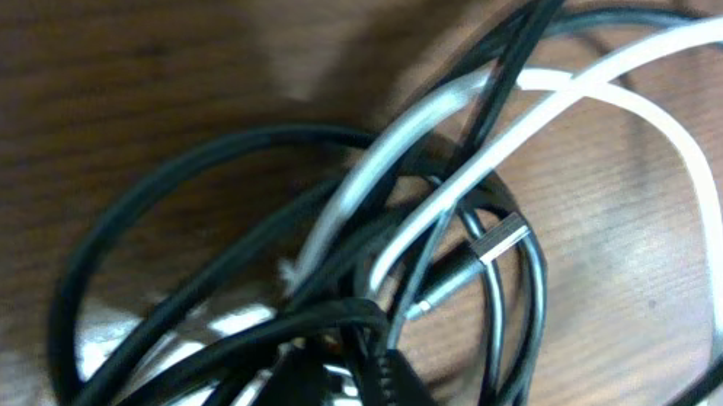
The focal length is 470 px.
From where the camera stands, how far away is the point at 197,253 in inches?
3.82

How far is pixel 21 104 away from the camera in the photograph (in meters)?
0.076

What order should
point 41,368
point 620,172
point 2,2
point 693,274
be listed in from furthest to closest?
point 693,274 → point 620,172 → point 41,368 → point 2,2

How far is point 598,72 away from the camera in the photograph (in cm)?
11.5

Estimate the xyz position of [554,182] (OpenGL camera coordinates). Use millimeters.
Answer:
(55, 6, -137)

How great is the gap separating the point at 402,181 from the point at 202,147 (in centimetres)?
4.3

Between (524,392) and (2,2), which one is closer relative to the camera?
(2,2)

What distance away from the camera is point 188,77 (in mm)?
86

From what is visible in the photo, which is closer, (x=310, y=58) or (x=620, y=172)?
(x=310, y=58)

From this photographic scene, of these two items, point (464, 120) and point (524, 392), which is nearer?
point (464, 120)

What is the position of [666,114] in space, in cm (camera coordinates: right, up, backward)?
(9.4, 2.7, -14.8)

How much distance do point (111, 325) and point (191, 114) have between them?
4.6 centimetres

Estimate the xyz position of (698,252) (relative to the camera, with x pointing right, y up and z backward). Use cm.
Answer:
(13.0, -1.9, -18.6)

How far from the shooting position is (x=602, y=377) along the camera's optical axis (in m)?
0.186

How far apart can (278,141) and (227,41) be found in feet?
0.069

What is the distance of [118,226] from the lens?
87 millimetres

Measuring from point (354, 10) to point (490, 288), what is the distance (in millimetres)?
84

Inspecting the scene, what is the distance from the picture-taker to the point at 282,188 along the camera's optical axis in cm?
10.1

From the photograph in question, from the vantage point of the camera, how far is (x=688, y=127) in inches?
6.15

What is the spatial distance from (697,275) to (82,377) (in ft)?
0.704

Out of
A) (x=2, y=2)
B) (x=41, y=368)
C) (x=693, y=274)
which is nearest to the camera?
(x=2, y=2)

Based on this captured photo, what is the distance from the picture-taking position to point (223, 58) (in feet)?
0.287

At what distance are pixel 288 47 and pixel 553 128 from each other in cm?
7.7
